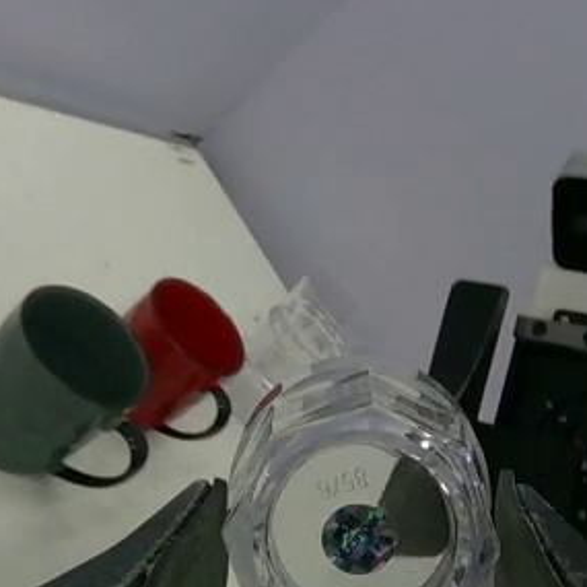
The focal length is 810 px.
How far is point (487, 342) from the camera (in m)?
0.289
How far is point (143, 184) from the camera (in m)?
0.830
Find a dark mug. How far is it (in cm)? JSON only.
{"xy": [52, 380], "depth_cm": 44.3}
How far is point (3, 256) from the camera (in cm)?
60.0
